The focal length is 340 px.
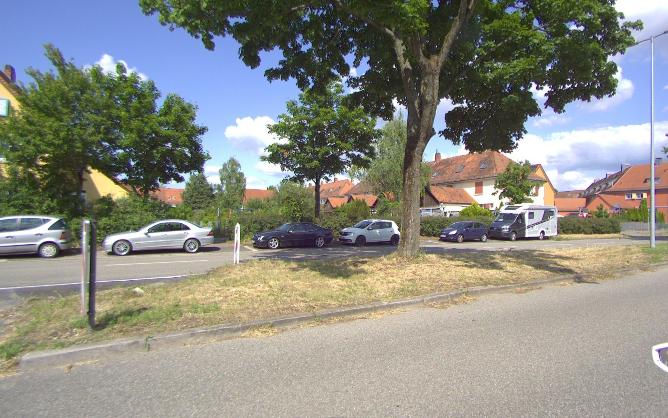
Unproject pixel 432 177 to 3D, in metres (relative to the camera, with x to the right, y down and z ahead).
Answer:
(14.17, -4.74, 50.24)

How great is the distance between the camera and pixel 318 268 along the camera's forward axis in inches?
309

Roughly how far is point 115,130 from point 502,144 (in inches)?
644

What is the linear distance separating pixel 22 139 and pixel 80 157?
2124mm

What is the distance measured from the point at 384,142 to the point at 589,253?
2865 centimetres

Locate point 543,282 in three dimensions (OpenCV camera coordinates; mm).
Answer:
(4481, 1472, 7406)

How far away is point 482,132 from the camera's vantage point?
10.7 metres

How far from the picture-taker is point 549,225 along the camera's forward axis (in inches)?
1168

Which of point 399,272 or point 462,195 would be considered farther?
point 462,195

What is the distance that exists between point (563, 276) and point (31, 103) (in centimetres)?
2042

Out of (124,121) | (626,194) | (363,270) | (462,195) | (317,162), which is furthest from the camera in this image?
(626,194)

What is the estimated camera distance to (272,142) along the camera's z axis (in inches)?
855

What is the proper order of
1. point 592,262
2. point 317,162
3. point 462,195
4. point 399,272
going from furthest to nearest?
point 462,195 → point 317,162 → point 592,262 → point 399,272

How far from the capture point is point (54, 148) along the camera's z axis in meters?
14.0

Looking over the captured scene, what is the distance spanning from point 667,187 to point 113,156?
74.0 meters

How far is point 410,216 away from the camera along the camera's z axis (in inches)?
353

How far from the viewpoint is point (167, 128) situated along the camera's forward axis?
16444 millimetres

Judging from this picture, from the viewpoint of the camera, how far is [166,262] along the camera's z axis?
33.7 ft

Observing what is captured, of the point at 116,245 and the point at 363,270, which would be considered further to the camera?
the point at 116,245

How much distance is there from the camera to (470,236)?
26.8m

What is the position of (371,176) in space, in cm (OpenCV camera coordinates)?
(417, -411, 4145)

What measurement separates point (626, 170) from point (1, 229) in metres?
81.3

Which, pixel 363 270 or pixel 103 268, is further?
pixel 103 268
